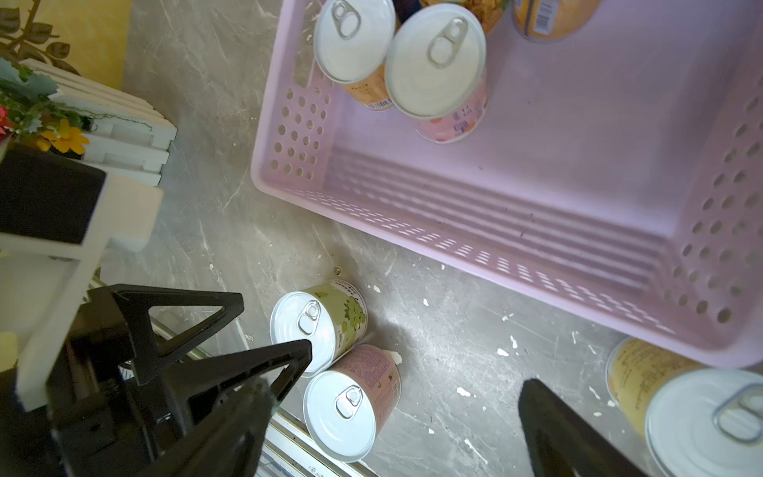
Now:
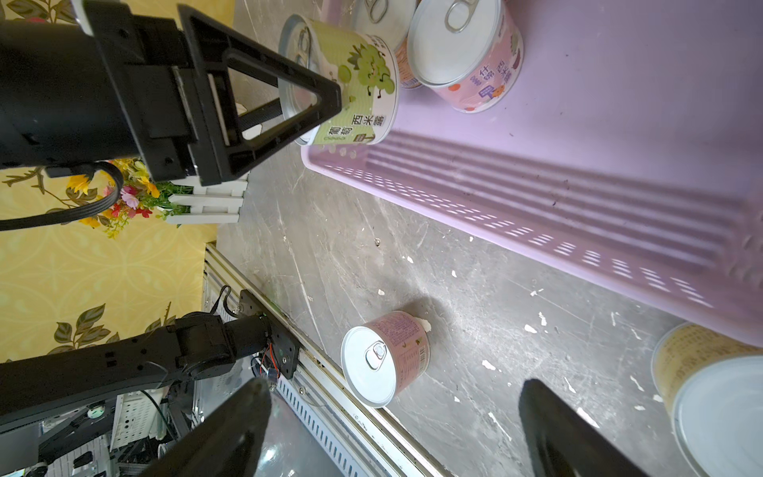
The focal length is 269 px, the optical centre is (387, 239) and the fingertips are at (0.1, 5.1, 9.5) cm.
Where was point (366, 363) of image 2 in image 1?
[337, 413]
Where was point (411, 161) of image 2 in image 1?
[378, 186]
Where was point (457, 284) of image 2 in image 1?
[430, 313]
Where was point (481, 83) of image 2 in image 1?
[459, 118]
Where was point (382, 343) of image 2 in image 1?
[356, 388]
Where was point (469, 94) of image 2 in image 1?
[446, 127]
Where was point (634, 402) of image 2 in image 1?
[593, 410]
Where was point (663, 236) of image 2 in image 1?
[611, 265]
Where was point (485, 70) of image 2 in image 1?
[466, 107]
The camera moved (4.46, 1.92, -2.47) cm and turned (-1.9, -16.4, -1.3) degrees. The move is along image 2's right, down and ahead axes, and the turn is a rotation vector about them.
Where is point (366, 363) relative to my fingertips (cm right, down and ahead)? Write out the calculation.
Same point in image 1: (337, 413)
Lens distortion: small
With the camera's turn undone = (337, 413) rotated by (1.9, 16.4, 1.3) degrees = (411, 398)
Disparity in x = 411 - 366 = 45 px
Pixels from centre = 411 - 387 = 24 px
Depth = (focal length × move right - pixels from centre × move ahead) / disparity = (269 × 4.46 - 24 × (-2.47)) / 45 = (1199.74 - (-59.28)) / 45 = 1259.02 / 45 = 28.0 cm
Right of the camera ≈ -2.3 cm
Down from the camera ≈ 12.1 cm
From the fingertips = (right, down, depth) - fingertips = (-2.3, 12.1, 28.0) - (0.1, 5.1, 9.5) = (-2.4, 7.0, 18.5) cm
Between the fingers? no
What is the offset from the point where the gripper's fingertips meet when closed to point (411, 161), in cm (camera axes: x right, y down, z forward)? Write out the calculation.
Same point in image 1: (378, 186)
Lens distortion: small
With the camera's turn undone = (378, 186) rotated by (1.9, 16.4, 1.3) degrees = (458, 175)
Disparity in x = 458 - 411 = 47 px
Pixels from centre = 458 - 387 = 71 px
Depth = (focal length × move right - pixels from centre × move ahead) / disparity = (269 × 4.46 - 71 × (-2.47)) / 47 = (1199.74 - (-175.37)) / 47 = 1375.11 / 47 = 29.3 cm
Right of the camera ≈ 2.6 cm
Down from the camera ≈ -7.9 cm
From the fingertips = (right, down, depth) - fingertips = (2.6, -7.9, 29.3) - (0.1, 5.1, 9.5) = (2.5, -13.0, 19.8) cm
Between the fingers? no
